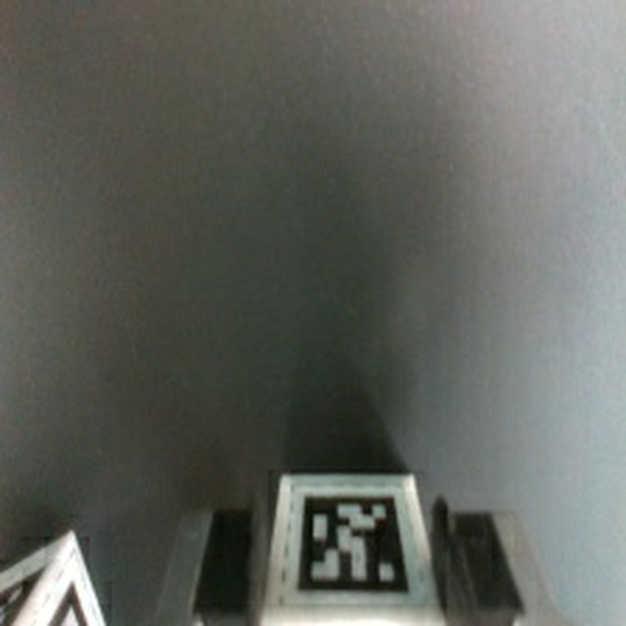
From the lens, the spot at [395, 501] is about 3 inches away.
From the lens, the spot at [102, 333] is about 4 inches away.
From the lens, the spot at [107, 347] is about 4 inches away.
